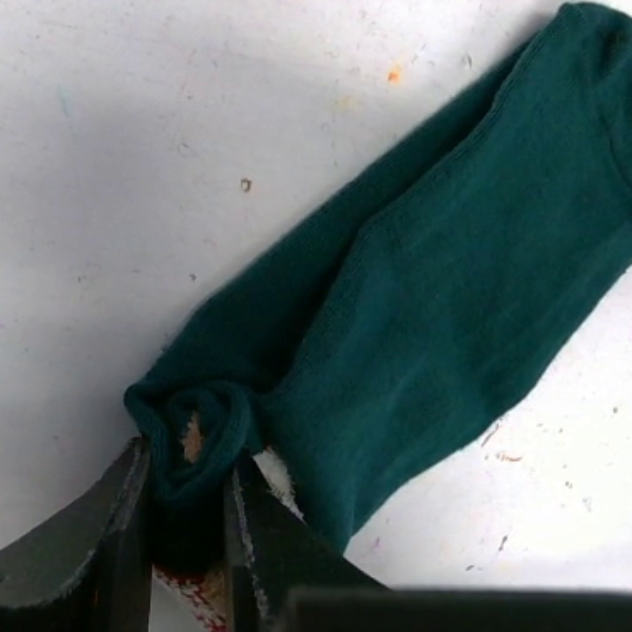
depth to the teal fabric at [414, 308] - 6.6 inches.
